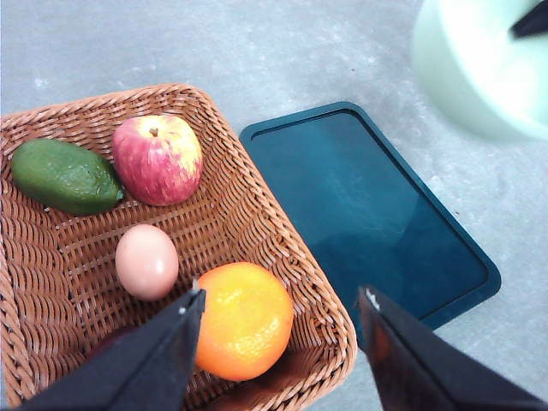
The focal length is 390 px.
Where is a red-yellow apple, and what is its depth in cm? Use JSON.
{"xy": [157, 151], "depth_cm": 30.0}
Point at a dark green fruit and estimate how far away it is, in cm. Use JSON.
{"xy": [62, 175], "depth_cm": 29.6}
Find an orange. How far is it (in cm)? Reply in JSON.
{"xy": [248, 314], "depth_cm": 25.0}
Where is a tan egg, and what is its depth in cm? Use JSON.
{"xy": [147, 261], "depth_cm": 28.0}
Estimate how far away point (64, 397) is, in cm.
7.1
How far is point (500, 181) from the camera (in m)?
0.459
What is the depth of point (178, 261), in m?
0.328
